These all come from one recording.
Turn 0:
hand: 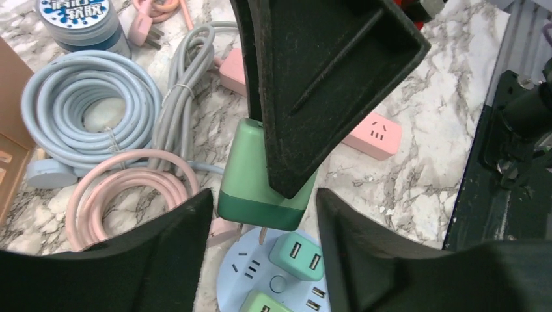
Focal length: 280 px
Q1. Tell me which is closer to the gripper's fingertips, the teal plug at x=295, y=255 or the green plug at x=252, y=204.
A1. green plug

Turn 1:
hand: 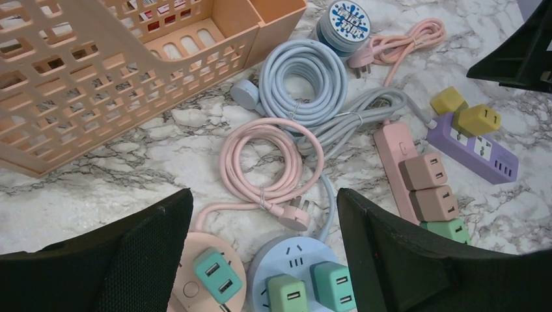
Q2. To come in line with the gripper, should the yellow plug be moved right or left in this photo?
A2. left

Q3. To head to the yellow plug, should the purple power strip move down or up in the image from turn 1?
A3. up

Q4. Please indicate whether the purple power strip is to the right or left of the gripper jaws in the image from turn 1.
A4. right

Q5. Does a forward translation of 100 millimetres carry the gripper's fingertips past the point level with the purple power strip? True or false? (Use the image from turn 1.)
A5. false

